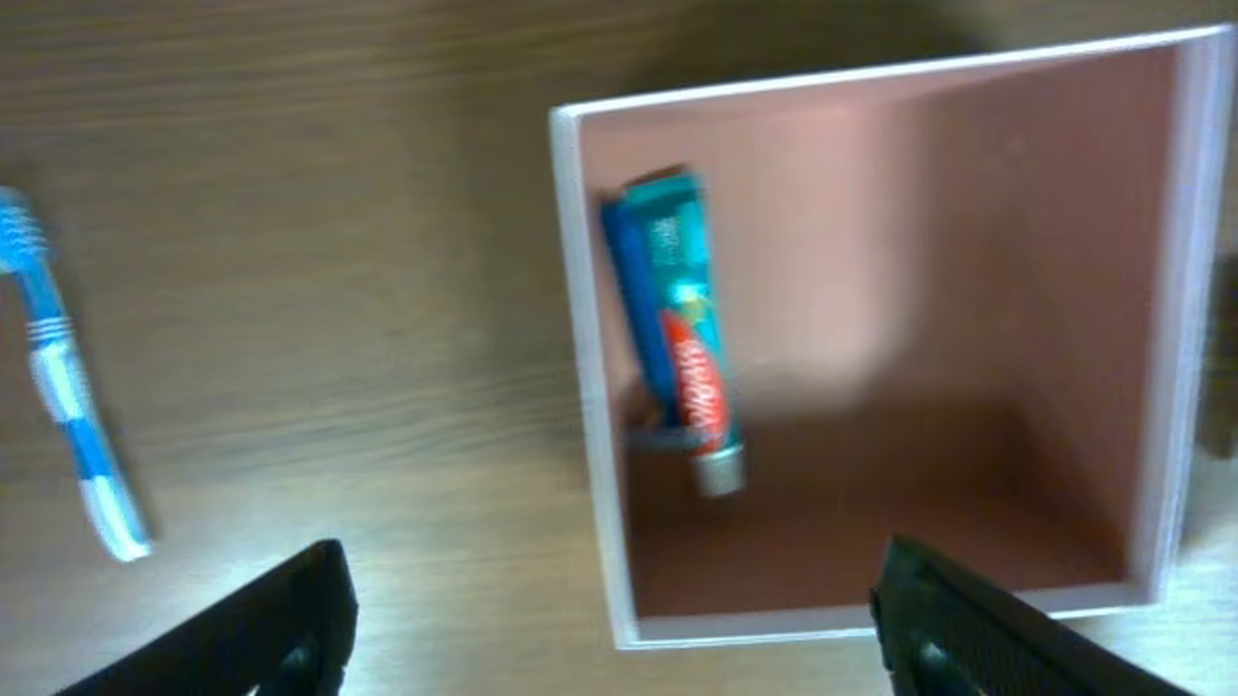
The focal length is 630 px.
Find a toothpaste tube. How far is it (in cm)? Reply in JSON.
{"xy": [664, 200], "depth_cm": 27.6}
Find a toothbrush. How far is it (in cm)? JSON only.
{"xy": [58, 374], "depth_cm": 30.3}
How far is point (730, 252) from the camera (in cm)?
28.7
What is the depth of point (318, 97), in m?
0.276
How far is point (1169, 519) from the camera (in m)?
0.215
